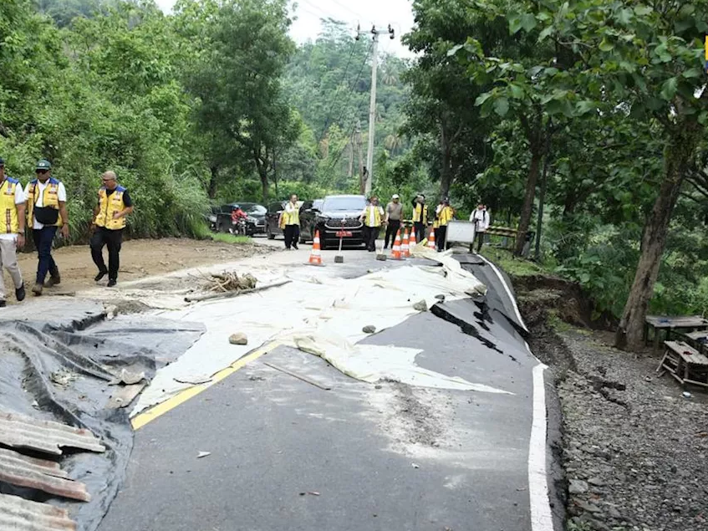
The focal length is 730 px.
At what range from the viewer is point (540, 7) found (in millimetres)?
8897

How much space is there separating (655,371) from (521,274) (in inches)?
249

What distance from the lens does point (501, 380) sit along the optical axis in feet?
24.0

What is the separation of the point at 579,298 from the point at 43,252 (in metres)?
14.1

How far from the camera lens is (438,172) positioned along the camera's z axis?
100 feet

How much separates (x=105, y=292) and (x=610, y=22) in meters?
7.53

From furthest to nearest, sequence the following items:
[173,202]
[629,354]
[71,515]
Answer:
[173,202] → [629,354] → [71,515]

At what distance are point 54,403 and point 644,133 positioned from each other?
12.3 meters

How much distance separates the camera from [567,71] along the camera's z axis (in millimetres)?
9902

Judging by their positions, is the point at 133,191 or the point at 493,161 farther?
the point at 493,161

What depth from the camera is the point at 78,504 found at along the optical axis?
11.8ft

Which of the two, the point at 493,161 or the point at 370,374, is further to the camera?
the point at 493,161

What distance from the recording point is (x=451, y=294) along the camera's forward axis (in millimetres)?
12197

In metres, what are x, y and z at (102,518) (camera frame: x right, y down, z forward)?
(-1.26, 1.27, 3.54)

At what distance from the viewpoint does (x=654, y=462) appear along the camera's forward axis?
6215 mm

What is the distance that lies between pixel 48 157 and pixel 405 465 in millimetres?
14754

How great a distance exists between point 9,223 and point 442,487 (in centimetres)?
659

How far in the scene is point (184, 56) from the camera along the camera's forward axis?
35361mm

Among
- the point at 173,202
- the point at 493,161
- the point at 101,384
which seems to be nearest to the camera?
the point at 101,384

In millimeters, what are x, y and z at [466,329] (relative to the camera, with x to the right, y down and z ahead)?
(1496, 858, 10016)

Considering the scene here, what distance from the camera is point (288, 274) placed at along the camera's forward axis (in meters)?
13.8

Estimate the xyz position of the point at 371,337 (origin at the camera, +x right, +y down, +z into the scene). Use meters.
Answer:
(0.19, 0.82, 8.32)
